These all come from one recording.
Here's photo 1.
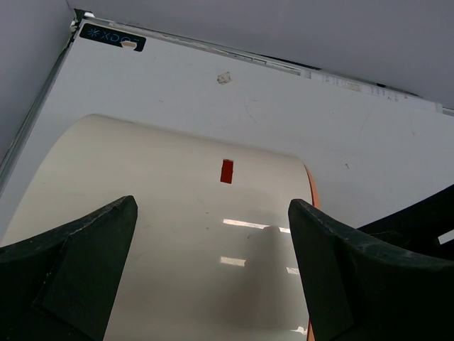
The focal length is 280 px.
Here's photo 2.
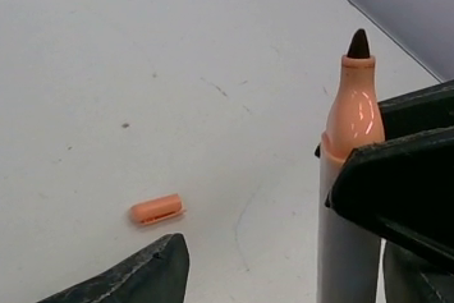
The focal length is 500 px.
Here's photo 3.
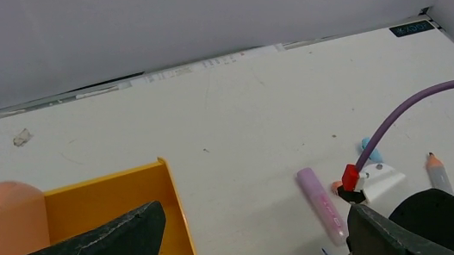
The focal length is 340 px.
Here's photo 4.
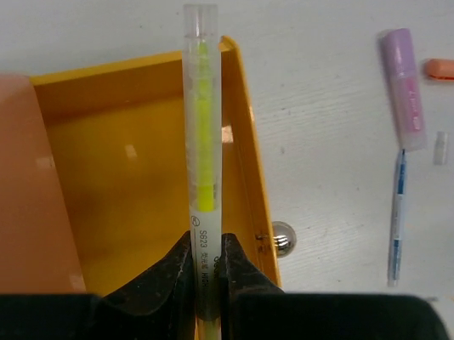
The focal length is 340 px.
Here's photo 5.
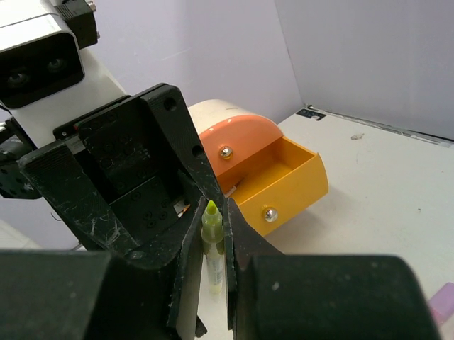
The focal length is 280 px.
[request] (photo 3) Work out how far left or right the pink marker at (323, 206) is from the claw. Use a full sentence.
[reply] With respect to the gripper tips, the lateral displacement of the pink marker at (323, 206) is 8.1 centimetres right.
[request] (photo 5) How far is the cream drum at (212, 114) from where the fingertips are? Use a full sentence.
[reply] The cream drum at (212, 114) lies roughly 36.7 centimetres from the fingertips.
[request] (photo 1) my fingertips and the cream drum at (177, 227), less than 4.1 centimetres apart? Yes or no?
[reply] Yes
